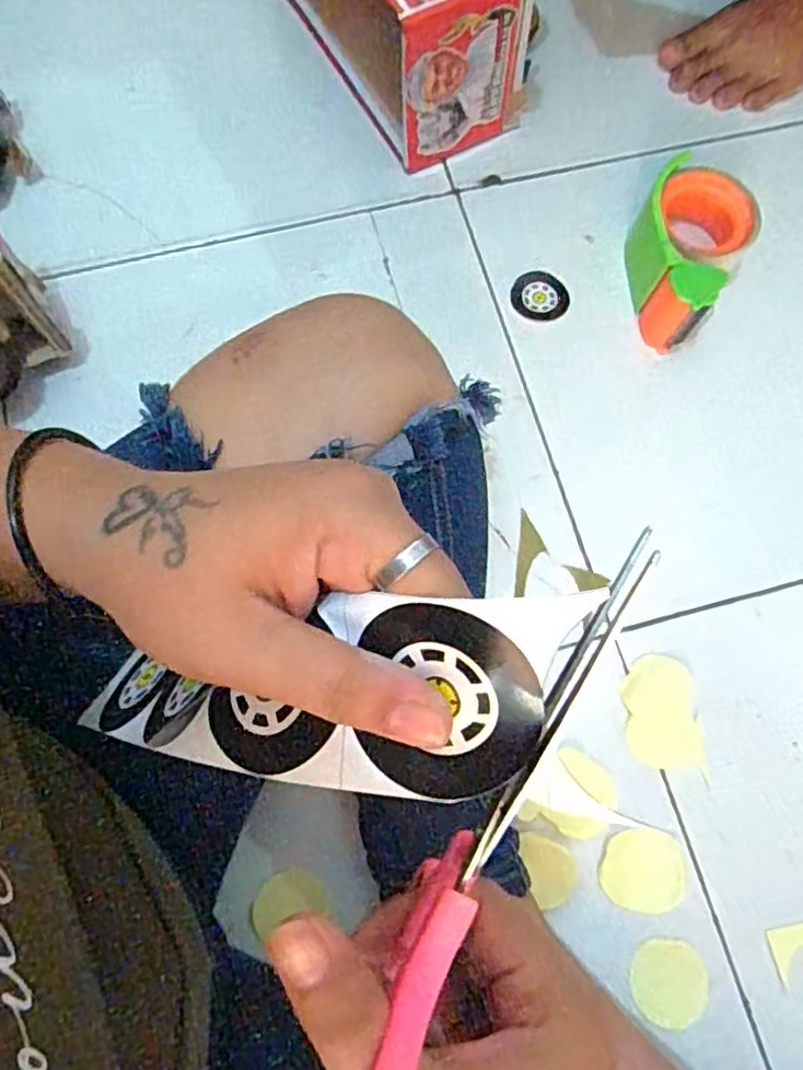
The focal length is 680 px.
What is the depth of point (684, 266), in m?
0.515
